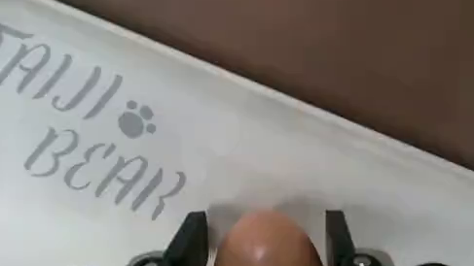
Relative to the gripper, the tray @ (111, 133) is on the left.
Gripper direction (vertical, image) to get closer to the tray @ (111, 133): up.
